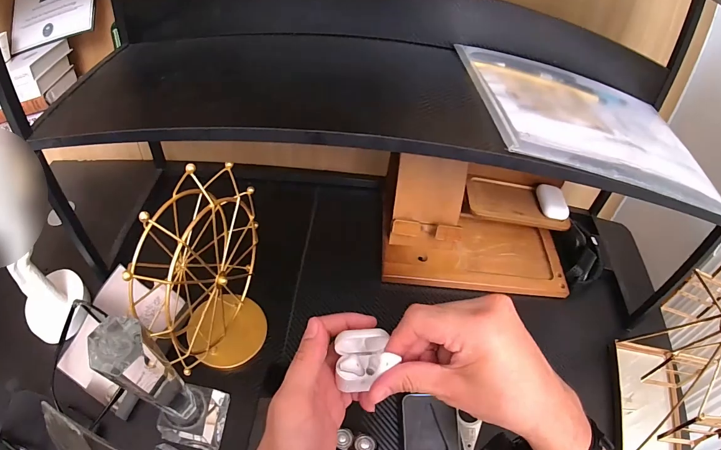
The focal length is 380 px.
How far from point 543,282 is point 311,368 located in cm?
39.1

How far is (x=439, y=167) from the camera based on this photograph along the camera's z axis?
472mm

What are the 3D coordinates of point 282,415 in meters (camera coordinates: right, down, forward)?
(-0.049, 0.119, 0.215)

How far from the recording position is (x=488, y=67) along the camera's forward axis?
0.375 meters

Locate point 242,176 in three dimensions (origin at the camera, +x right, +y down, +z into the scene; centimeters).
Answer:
(-19.4, -8.5, 61.0)

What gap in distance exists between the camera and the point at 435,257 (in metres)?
0.495

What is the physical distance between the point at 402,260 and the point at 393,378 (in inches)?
10.19

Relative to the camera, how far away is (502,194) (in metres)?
0.515

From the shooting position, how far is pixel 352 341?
28.0 centimetres

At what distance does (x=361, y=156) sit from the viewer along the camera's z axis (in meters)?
0.686

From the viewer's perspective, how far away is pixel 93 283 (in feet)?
1.344

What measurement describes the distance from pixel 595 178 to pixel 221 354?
0.404 meters

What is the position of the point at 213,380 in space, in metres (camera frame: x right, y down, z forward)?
(-0.152, 0.157, 0.347)

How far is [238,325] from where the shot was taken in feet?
1.327

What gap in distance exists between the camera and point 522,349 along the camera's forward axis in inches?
8.21

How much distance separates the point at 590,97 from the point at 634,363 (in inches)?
14.30

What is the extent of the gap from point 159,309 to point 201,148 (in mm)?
359

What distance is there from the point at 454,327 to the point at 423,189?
287 mm
